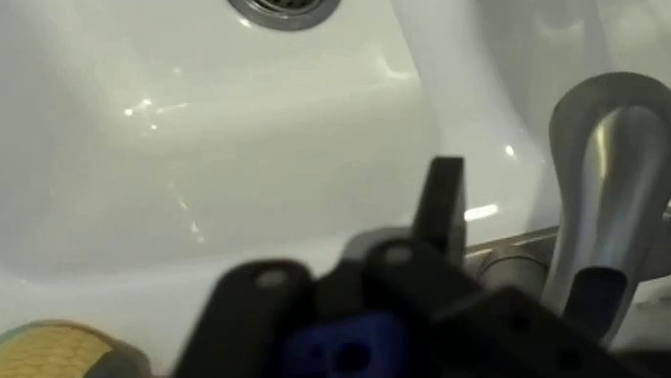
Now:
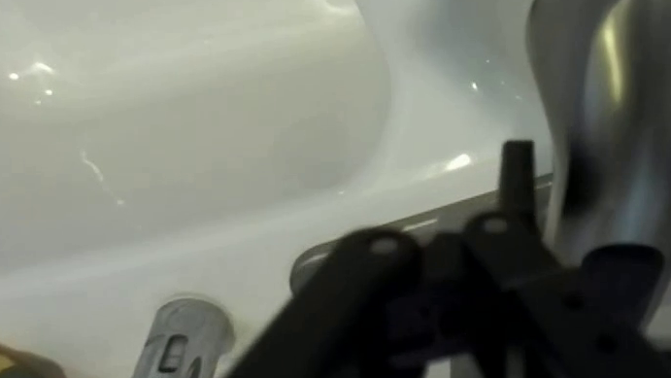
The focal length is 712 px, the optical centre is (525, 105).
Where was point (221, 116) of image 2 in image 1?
[294, 157]
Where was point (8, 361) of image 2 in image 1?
[108, 347]
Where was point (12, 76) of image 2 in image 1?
[126, 112]
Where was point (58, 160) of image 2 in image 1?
[158, 185]
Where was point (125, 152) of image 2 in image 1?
[214, 182]
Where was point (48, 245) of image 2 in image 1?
[151, 254]
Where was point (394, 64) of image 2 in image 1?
[444, 127]
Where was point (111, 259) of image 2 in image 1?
[202, 269]
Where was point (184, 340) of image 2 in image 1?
hidden
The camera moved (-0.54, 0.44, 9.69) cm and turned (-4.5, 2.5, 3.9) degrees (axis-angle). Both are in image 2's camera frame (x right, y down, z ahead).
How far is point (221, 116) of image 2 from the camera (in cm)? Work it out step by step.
In image 1: (294, 157)
Lens distortion: small
With the camera's turn undone = (294, 157) rotated by (4.5, -2.5, -3.9) degrees = (262, 118)
Parallax in x = 262 - 221 = 41 px
Pixels from centre = 262 - 525 = -263 px
Depth = (focal length · move right - pixels from centre · move ahead) / parallax = (712 · (-0.54) - (-263) · 9.69) / 41 = (-384.48 - (-2548.47)) / 41 = 2163.99 / 41 = 52.8 cm
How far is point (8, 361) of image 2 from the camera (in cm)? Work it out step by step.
In image 1: (108, 347)
Lens distortion: small
With the camera's turn undone = (108, 347) rotated by (4.5, -2.5, -3.9) degrees = (92, 320)
Parallax in x = 92 - 8 = 84 px
Pixels from centre = 92 - 525 = -433 px
Depth = (focal length · move right - pixels from centre · move ahead) / parallax = (712 · (-0.54) - (-433) · 9.69) / 84 = (-384.48 - (-4195.77)) / 84 = 3811.29 / 84 = 45.4 cm
